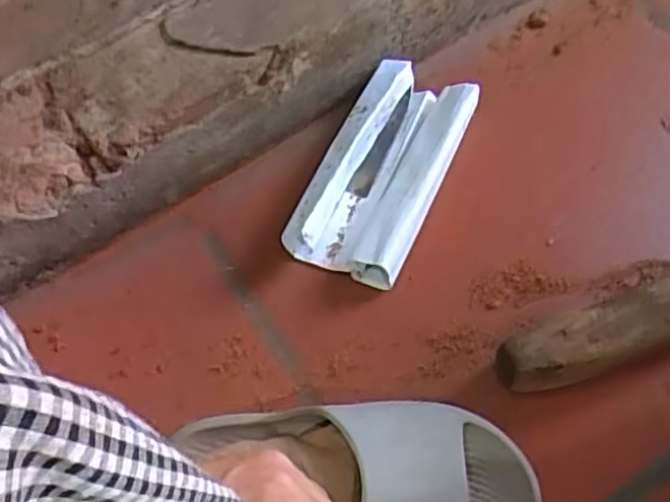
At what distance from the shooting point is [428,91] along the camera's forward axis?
2.201 feet

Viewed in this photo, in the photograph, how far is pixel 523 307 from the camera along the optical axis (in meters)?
0.555

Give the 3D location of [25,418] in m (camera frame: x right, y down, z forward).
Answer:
(-0.055, 0.030, 0.122)

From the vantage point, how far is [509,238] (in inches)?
23.24

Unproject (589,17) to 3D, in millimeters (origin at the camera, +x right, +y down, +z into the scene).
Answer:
(284, -260, 762)

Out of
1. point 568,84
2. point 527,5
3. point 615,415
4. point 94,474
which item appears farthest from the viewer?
point 527,5

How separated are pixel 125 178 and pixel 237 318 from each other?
0.468 ft

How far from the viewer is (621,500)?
47.7 cm

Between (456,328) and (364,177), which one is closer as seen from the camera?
(456,328)

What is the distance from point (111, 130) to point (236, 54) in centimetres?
12.4

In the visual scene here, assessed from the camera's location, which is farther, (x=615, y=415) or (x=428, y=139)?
(x=428, y=139)

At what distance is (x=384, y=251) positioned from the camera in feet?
1.767

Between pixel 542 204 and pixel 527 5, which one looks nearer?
pixel 542 204

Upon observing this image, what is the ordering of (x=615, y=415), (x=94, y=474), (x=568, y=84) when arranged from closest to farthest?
1. (x=94, y=474)
2. (x=615, y=415)
3. (x=568, y=84)

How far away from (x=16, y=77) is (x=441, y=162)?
0.357 m

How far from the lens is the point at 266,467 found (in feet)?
1.236

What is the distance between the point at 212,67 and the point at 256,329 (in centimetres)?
22.0

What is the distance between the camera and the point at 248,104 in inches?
23.21

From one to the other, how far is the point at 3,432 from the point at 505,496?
0.405m

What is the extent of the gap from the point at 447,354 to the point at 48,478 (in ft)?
1.380

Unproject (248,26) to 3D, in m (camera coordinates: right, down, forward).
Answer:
(-0.074, -0.191, 0.585)

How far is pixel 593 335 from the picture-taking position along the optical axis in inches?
19.22

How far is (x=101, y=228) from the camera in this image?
56.2 cm
